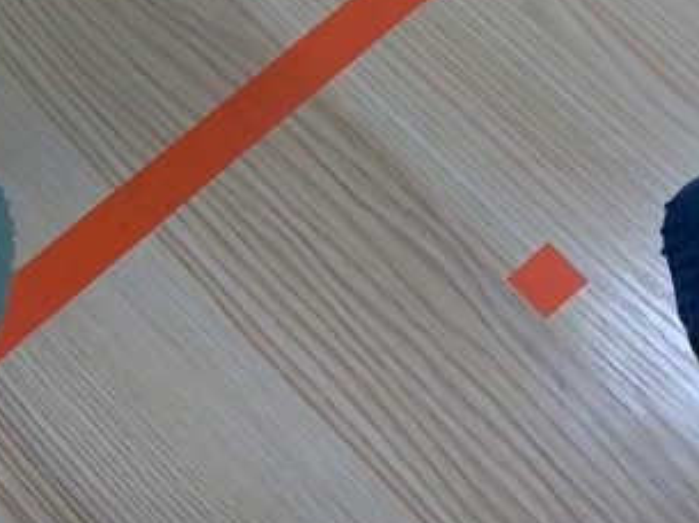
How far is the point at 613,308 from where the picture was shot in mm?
301

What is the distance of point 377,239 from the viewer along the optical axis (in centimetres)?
31.1

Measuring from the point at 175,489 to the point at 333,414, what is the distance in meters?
0.054

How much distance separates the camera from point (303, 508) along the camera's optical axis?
0.948 feet

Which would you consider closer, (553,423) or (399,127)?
(553,423)

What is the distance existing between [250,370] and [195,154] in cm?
7.9

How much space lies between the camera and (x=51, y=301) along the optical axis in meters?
0.309

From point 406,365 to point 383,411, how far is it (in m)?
0.016

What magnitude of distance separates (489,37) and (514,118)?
3.4 cm

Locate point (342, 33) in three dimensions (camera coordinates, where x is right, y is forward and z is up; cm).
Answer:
(-0.3, 33.2, 8.5)

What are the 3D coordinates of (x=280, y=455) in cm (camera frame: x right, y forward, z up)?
(-2.1, 29.4, -6.1)

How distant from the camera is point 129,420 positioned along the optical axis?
0.978 feet

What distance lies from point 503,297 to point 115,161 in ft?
0.470

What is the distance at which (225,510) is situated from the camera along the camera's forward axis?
0.290 m

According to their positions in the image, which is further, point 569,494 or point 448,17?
point 448,17

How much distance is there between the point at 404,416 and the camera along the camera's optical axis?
295mm

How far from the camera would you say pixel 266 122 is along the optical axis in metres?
0.323

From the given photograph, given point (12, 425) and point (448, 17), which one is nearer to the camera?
point (12, 425)

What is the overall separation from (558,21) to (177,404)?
19.4 cm

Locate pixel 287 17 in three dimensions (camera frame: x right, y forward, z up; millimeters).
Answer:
(-23, 334, 92)

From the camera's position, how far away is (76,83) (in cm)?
33.0
